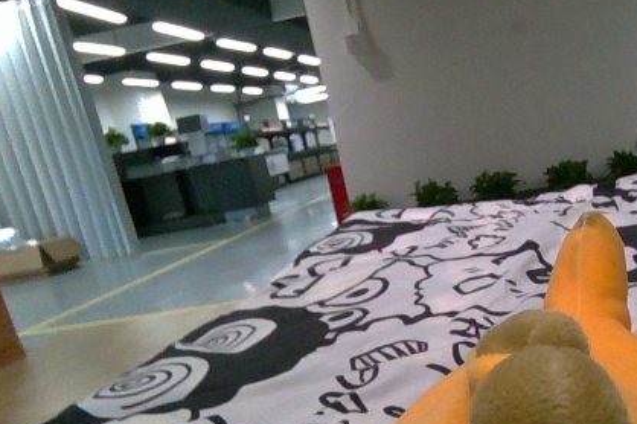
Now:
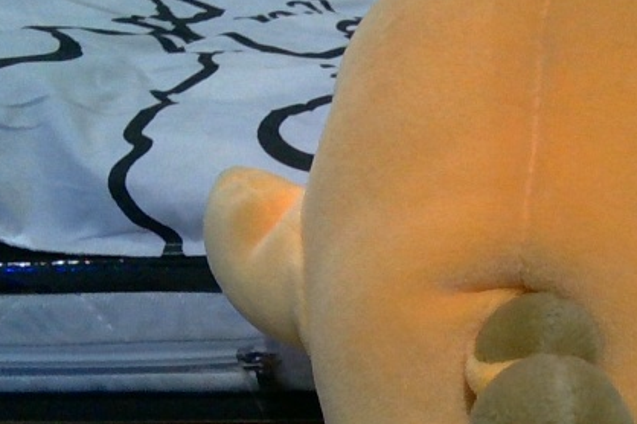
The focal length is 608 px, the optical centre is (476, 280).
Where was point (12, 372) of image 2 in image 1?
out of view
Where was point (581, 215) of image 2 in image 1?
out of view
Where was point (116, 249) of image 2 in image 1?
out of view
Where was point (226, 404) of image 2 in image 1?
out of view
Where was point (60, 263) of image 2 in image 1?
out of view
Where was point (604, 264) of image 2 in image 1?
out of view
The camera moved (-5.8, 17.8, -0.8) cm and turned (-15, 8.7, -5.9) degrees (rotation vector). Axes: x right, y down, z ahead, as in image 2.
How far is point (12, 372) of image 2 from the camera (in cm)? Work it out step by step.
Same point in image 1: out of view, so can't triangulate
Estimated depth ≈ 24.6 cm
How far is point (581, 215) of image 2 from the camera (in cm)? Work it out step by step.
Same point in image 1: out of view, so can't triangulate
Estimated depth ≈ 9.2 cm
